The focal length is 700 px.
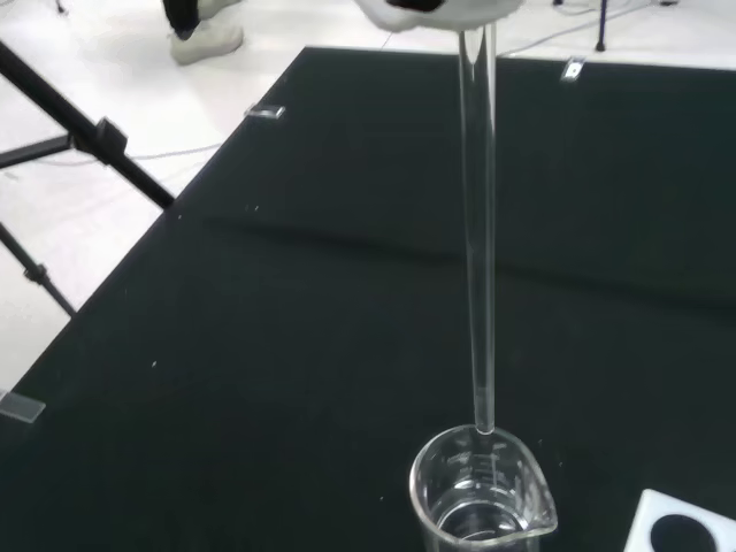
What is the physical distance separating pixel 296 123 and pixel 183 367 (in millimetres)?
345

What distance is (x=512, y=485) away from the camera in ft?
1.341

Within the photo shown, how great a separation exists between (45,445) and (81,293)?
4.329 ft

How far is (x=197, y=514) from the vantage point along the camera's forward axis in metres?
0.482

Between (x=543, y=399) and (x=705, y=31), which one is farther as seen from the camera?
(x=705, y=31)

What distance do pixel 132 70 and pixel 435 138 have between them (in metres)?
2.323

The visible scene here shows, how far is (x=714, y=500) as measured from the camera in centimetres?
43.9

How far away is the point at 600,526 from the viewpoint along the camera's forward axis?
0.438m

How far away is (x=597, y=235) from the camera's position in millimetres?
612

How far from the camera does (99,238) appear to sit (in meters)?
1.920

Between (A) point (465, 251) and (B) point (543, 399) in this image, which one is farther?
(A) point (465, 251)

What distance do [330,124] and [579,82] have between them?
278mm

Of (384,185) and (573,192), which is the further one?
(384,185)

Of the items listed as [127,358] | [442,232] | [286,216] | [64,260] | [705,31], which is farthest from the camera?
[705,31]

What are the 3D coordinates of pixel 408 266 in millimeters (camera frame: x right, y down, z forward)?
(33, -10, 619)

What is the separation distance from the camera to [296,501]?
1.567ft

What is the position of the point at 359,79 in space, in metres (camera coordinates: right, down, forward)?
(-0.014, -0.238, 0.850)

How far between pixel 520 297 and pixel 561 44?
6.843 feet

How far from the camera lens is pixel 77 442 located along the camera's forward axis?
537mm

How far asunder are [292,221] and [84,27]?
113.35 inches

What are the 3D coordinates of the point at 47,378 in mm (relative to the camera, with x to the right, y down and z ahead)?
(-268, 84, 586)

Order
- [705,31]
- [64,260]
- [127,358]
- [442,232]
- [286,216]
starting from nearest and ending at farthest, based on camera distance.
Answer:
[127,358], [442,232], [286,216], [64,260], [705,31]

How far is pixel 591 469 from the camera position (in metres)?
0.464
